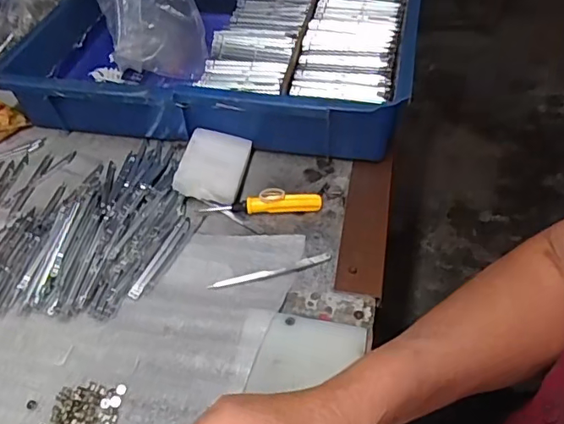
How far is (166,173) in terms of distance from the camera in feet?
1.729

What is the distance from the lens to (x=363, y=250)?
462mm

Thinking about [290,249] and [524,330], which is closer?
[524,330]

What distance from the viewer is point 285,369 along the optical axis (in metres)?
0.387

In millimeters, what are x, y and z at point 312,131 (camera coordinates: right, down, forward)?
(29, -76, 500)

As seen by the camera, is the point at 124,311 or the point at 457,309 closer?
the point at 457,309

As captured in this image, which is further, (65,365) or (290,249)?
(290,249)

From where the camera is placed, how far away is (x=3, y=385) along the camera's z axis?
386 millimetres

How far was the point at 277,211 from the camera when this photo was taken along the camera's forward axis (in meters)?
0.490

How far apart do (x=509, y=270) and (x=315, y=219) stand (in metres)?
0.187

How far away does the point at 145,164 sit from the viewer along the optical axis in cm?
53.0

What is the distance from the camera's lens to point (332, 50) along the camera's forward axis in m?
0.546

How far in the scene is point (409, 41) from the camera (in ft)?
1.748

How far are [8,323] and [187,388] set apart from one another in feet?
0.524

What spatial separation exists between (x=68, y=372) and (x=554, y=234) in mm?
354

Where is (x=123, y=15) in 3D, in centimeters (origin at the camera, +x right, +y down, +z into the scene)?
(-17.3, -21.4, 56.9)

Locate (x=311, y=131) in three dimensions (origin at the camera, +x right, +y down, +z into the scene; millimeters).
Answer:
(28, -76, 501)

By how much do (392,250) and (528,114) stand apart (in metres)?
0.571

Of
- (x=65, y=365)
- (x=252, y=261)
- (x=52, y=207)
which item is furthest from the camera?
(x=52, y=207)

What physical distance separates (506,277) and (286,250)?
186 millimetres

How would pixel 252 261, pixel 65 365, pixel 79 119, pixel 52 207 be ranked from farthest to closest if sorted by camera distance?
pixel 79 119 > pixel 52 207 > pixel 252 261 > pixel 65 365

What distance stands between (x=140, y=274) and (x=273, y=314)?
0.121 m

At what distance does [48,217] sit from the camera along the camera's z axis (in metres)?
0.491
